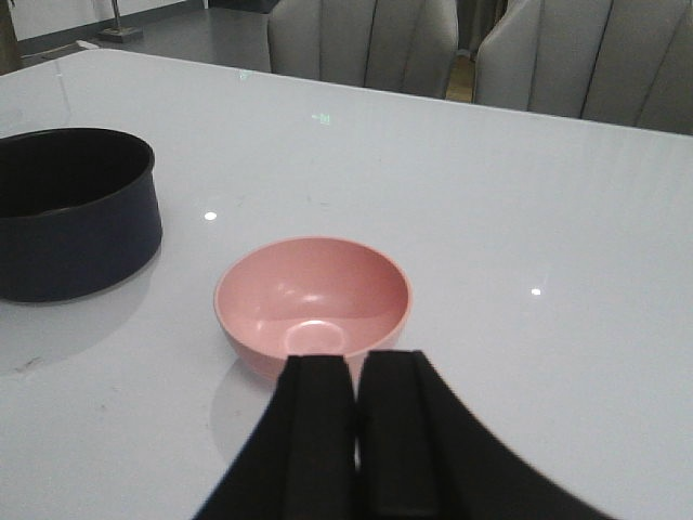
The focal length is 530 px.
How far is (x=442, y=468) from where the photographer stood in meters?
0.076

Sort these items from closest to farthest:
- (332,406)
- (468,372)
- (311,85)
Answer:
(332,406) → (468,372) → (311,85)

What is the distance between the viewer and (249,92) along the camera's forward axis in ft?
2.877

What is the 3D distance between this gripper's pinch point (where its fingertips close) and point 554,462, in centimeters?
26.6

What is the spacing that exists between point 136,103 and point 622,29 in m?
0.955

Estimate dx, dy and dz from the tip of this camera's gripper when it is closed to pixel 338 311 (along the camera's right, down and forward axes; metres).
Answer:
(-0.007, 0.018, 0.297)

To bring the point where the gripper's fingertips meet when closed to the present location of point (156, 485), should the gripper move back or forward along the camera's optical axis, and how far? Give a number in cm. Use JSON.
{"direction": "forward", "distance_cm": 19.3}

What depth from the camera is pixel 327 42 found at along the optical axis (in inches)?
53.00

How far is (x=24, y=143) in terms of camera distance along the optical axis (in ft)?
1.635

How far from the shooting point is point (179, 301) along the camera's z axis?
1.455ft

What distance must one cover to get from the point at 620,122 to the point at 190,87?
0.872 metres

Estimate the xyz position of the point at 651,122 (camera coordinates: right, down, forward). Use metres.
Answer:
(0.623, -0.251, 1.089)

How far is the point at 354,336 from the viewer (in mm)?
395

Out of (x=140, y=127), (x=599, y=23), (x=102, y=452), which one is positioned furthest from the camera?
(x=599, y=23)

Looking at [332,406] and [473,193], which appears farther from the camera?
[473,193]

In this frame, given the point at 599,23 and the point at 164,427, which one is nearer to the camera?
the point at 164,427

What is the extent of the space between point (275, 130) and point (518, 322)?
1.492 feet

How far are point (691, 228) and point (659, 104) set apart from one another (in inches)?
24.98

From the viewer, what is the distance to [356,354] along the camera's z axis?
0.314 metres

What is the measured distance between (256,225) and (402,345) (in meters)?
0.213

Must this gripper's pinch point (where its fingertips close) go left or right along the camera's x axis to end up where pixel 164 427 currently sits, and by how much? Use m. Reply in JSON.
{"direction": "left", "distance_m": 0.117}

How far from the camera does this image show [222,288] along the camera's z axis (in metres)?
0.375

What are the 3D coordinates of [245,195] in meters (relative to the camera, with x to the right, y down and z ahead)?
(-0.109, -0.057, 0.591)

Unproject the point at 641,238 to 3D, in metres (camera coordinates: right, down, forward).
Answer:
(0.297, -0.008, 0.537)

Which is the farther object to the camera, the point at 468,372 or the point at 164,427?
the point at 468,372

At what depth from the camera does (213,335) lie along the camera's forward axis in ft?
1.348

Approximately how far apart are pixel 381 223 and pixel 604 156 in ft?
1.131
